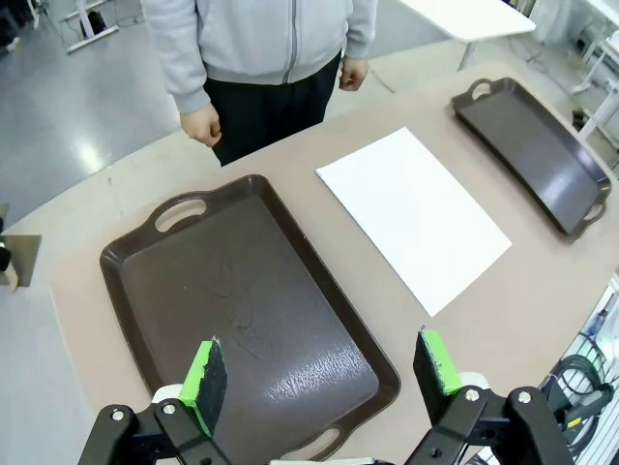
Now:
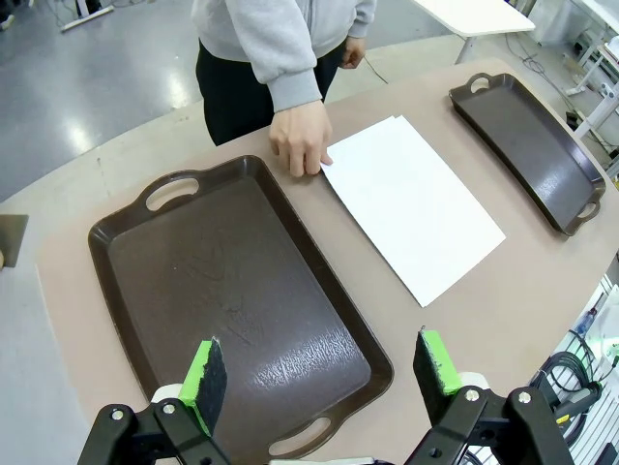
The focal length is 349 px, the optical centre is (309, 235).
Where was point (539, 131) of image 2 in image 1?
[542, 134]
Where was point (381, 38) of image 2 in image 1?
[384, 47]
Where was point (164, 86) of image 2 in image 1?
[172, 105]
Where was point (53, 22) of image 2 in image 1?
[59, 44]
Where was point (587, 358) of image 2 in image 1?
[599, 360]
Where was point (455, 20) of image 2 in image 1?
[454, 26]
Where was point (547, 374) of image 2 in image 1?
[558, 378]
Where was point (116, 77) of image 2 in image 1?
[124, 96]
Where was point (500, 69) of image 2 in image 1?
[501, 73]
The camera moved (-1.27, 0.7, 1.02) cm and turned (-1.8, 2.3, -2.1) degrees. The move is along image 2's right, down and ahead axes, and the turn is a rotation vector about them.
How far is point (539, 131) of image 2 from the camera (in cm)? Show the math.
Match in image 1: (542, 134)
Lens distortion: too large to triangulate
Depth ≈ 68.1 cm
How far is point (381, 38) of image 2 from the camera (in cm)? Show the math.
Match in image 1: (384, 47)
Lens distortion: too large to triangulate
Depth ≈ 225.2 cm
